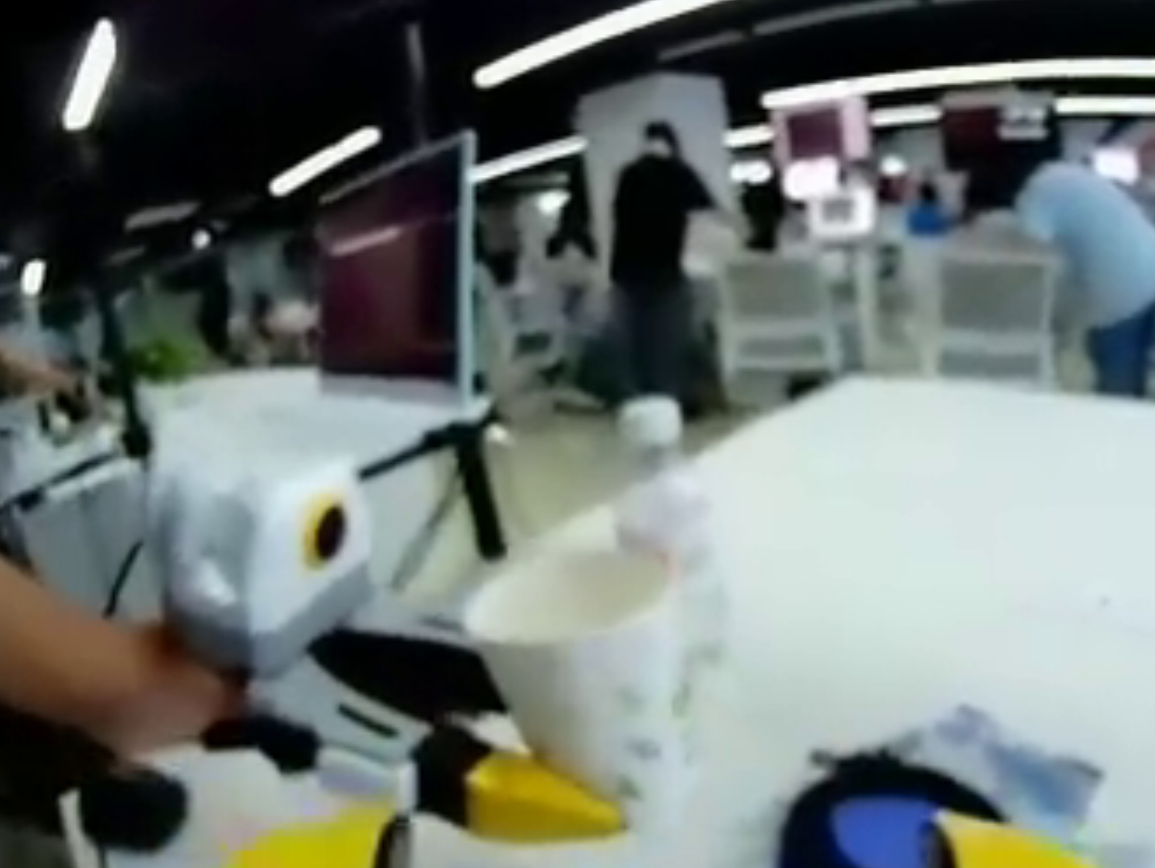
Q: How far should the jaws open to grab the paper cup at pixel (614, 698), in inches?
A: 2.3 inches
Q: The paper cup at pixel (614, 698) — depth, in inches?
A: 8.2 inches
